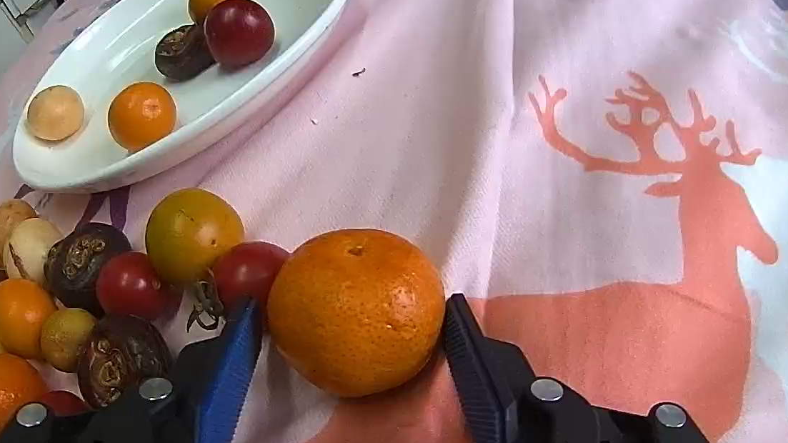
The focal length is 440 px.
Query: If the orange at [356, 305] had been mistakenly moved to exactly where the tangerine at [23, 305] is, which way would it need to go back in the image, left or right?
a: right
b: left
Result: a
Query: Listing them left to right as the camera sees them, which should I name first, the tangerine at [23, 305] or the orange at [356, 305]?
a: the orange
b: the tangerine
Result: b
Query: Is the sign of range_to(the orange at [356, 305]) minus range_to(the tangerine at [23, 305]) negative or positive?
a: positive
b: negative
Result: b
